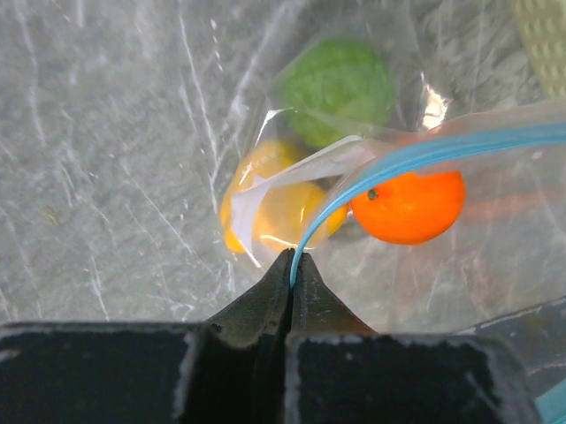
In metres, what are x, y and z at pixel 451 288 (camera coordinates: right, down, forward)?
(0.150, 0.068, 0.328)

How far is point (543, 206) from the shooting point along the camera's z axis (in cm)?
29.1

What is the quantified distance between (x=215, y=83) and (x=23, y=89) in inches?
6.22

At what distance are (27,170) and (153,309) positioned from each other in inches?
6.51

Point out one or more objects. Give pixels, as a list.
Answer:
- yellow pepper [279, 208]
- orange ball [408, 205]
- light green fruit [337, 79]

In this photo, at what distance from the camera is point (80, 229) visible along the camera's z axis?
0.360m

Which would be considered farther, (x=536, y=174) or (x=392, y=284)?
(x=392, y=284)

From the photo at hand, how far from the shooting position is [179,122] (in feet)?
1.022

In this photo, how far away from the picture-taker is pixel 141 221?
0.348 m

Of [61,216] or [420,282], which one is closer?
[420,282]

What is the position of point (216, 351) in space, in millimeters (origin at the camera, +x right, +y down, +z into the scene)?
(-7, 14, 39)

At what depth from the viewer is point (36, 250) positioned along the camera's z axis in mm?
374

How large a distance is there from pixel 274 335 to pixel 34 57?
337mm

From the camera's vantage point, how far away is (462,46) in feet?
0.861

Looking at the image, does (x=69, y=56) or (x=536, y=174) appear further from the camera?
(x=69, y=56)

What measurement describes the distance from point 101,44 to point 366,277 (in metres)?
0.285

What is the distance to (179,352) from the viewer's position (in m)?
0.034

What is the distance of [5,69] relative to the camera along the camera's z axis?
0.317 meters
